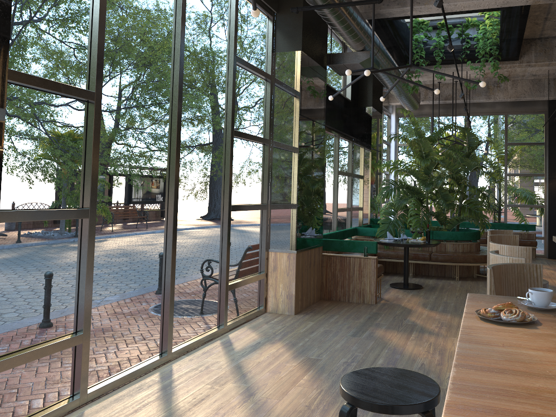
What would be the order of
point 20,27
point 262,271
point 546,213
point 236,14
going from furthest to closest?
1. point 546,213
2. point 262,271
3. point 236,14
4. point 20,27

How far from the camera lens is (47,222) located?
10.9ft

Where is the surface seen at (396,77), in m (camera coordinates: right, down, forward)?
(1.28, -1.43, 5.22)

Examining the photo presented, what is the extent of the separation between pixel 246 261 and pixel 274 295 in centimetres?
66

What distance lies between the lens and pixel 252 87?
586 cm

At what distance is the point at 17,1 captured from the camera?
301cm

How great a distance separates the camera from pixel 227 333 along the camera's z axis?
5372 mm

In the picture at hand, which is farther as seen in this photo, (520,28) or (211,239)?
(520,28)

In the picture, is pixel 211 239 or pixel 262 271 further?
pixel 262 271

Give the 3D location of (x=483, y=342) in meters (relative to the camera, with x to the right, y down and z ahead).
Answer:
(0.61, 0.40, 1.46)

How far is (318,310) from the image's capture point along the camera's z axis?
6.43 m

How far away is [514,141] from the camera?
1249 centimetres

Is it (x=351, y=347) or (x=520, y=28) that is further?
(x=520, y=28)

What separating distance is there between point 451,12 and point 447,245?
437 centimetres

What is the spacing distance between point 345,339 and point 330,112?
4253 millimetres

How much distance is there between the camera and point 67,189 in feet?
11.3

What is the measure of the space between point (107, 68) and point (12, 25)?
78cm

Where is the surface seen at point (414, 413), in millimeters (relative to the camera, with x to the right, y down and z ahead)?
(513, 766, 1884)

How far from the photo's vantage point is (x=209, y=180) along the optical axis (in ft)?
16.7

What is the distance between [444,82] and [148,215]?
10.2 metres

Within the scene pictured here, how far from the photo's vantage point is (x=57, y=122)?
11.0 ft

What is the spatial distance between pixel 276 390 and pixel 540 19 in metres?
7.21

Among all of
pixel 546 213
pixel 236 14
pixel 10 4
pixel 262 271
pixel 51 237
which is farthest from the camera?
pixel 546 213
